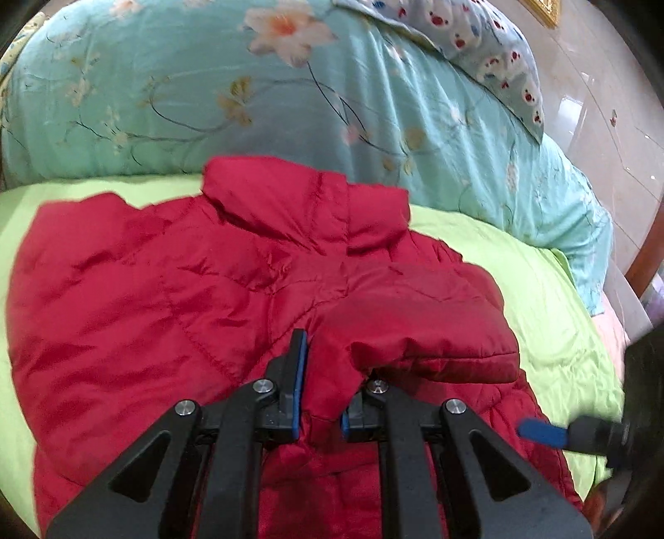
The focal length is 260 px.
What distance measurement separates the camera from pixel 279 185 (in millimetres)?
266

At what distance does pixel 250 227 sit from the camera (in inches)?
9.43

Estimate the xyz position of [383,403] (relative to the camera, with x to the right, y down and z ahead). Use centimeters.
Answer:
(2.0, 4.1, 7.1)

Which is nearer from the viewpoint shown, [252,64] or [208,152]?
[252,64]

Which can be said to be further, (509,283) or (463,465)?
(509,283)

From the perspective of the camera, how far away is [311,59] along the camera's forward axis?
0.238m

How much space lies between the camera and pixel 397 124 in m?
0.321

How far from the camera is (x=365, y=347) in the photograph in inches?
3.13

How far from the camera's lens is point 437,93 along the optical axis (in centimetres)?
30.6

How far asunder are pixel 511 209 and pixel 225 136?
24.09 inches

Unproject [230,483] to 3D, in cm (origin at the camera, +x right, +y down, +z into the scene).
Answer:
(-2.0, 4.8, 4.0)

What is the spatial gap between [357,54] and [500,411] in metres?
0.449

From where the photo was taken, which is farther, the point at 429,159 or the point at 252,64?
the point at 429,159

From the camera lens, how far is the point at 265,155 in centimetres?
32.2

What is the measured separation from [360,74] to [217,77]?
0.182 m

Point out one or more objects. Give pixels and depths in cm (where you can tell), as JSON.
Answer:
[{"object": "rolled turquoise floral quilt", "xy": [207, 91], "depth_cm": 23.8}, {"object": "light green bedsheet", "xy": [552, 315]}, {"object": "red puffer jacket", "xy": [174, 282]}, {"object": "blue-white patterned pillow", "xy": [477, 44]}]

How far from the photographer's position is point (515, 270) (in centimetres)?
40.4

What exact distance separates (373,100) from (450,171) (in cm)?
19.0
